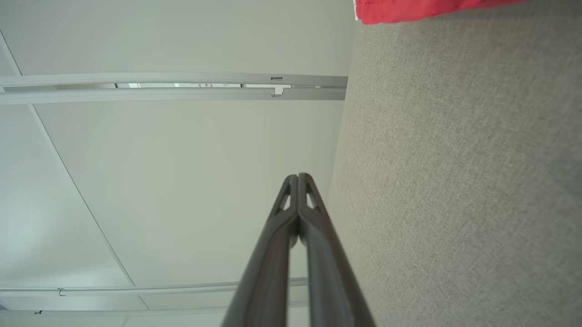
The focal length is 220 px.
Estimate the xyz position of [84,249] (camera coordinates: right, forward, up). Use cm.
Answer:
(-98.7, 102.5, -40.8)

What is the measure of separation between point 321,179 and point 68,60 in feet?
2.921

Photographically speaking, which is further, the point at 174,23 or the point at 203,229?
the point at 203,229

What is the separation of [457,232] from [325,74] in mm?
630

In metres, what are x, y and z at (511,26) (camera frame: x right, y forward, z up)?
(0.118, 0.114, 0.074)

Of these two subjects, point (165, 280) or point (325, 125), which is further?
point (165, 280)

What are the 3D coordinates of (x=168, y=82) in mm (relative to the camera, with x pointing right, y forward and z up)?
(-368, 663, 242)

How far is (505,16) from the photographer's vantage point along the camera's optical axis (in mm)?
117

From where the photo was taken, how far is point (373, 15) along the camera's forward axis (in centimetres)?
15.3

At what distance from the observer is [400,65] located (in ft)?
0.705

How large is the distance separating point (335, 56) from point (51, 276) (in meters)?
1.759

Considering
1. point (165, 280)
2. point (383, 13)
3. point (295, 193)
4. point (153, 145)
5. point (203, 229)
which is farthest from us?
point (165, 280)

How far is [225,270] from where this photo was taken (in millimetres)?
1157

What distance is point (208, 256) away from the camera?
1089 mm

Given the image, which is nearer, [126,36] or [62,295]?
[126,36]

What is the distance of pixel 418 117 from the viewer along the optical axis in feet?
0.628

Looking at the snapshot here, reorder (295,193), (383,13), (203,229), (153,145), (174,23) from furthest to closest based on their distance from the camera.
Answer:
(203,229) > (153,145) > (174,23) > (383,13) > (295,193)

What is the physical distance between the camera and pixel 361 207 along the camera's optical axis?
311mm

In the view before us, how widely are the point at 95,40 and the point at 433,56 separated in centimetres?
82.2

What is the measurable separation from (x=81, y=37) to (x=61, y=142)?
1.254 feet

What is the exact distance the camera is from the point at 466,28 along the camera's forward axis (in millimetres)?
142

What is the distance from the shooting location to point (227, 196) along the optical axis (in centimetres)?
89.9

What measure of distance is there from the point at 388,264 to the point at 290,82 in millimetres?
587
